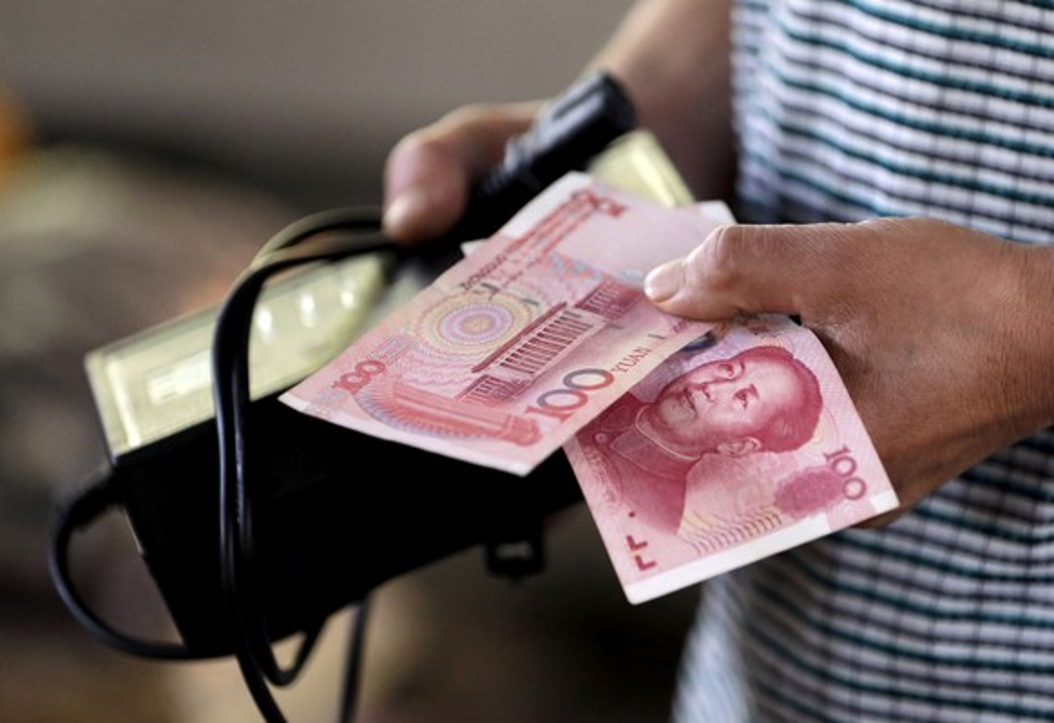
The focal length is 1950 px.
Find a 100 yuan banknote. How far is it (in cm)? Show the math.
Location: (520, 332)
Opposite edges: (335, 423), (727, 216)
Apparent span = sqrt((727 - 335)**2 + (423 - 216)**2) = 443 px
True span ~ 12.7 cm
Distance = focal length * true span / apparent span = 1950 * 12.7 / 443 = 55.9 cm
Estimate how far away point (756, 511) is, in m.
0.52
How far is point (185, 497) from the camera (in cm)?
56.0
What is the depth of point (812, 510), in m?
0.52
